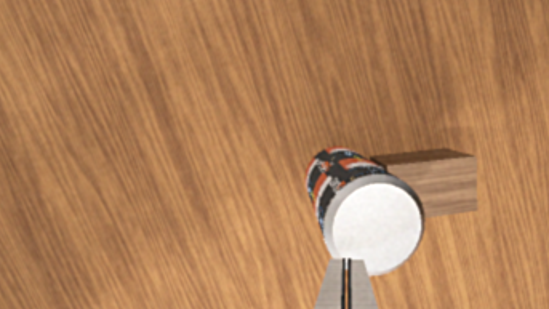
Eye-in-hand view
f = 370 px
Question: Does the block at (436, 178) appear closer to the camera than the can at (364, 210) in this picture? (Y/N)
Answer: N

Question: Camera distance of the spot at (176, 141)?
Answer: 0.308 m

Question: How far does the spot at (239, 192) lie from the point of view of this shot?
Answer: 0.313 m

Question: Any idea how far the can at (364, 210) is from the block at (436, 178)?
Answer: 0.109 m

Question: Depth of the spot at (372, 20) from the viewer?
Answer: 0.292 m

Question: So how far away from us is the spot at (332, 116) in this picture?
Answer: 0.303 m

Question: How far does the spot at (261, 159) sit from the spot at (304, 52)?
Answer: 0.091 m

Question: Not the pixel distance, the real one: how far is the spot at (372, 20) from the spot at (332, 116)?
Answer: 0.084 m

